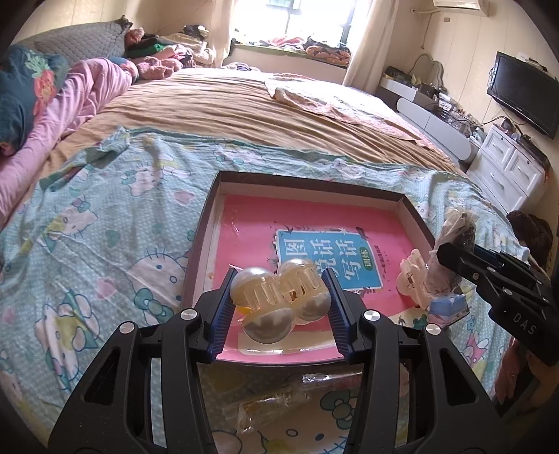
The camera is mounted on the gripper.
* **shallow dark-rimmed box position in the image:** 307,182
* **nearer item, the spot at pixel 302,373 vs the spot at pixel 351,225:** the spot at pixel 302,373
* **distance from the spot at pixel 159,232 to the spot at pixel 343,93:** 1330mm
